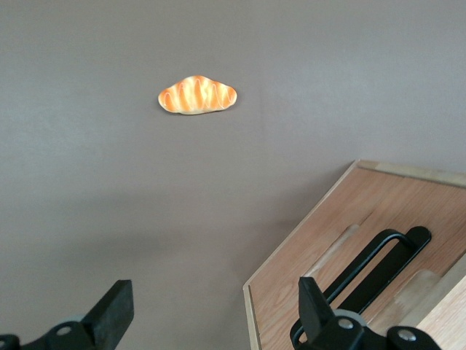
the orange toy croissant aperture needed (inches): 2.4
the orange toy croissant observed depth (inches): 18.7
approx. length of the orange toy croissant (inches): 5.1
